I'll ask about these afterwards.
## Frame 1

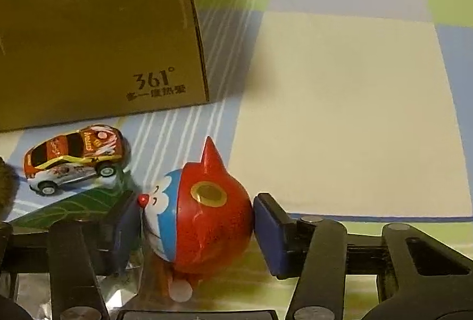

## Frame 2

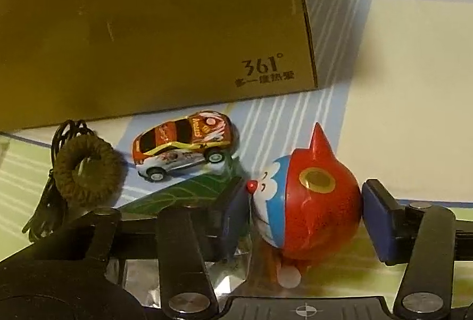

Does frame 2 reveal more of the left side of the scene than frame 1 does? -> yes
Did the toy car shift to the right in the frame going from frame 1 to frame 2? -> yes
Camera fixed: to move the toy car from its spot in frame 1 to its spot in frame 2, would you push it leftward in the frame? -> no
